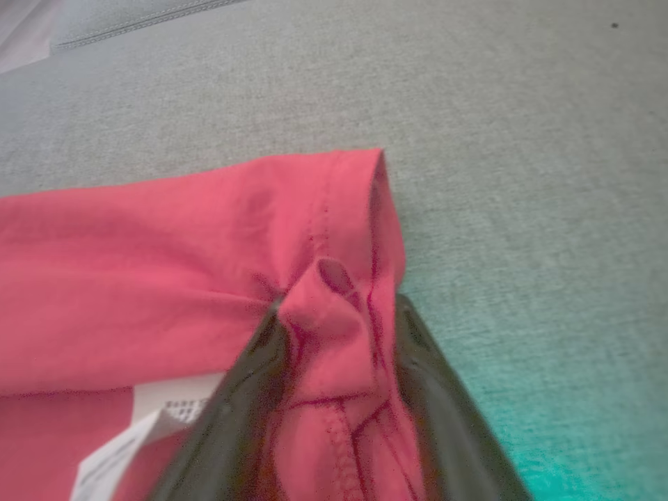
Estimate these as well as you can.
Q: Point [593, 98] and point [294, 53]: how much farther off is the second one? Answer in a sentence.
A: Relative to point [593, 98], point [294, 53] is further back by 0.046 meters.
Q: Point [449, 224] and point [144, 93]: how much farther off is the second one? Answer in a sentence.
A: Relative to point [449, 224], point [144, 93] is further back by 0.069 meters.
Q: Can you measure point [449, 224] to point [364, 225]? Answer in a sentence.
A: Taking depth into account, point [449, 224] and point [364, 225] are 0.032 meters apart.
